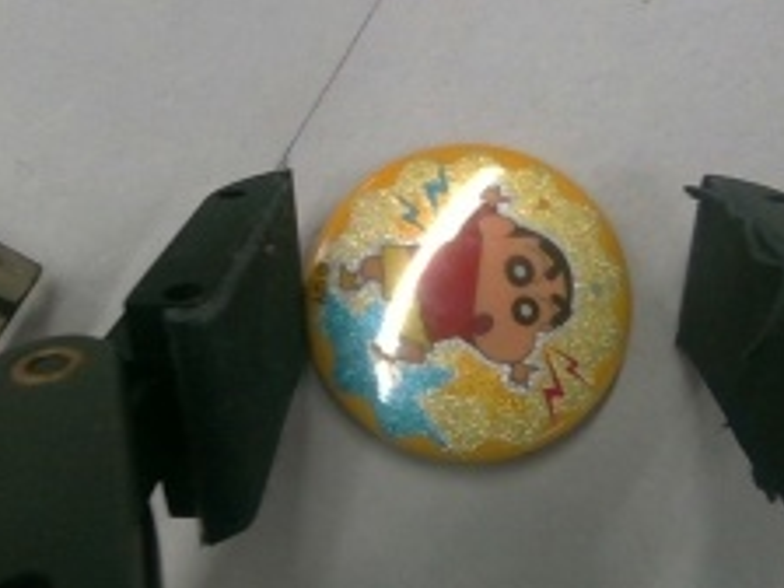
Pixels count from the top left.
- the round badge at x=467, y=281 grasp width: 4 cm
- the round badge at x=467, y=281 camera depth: 10 cm
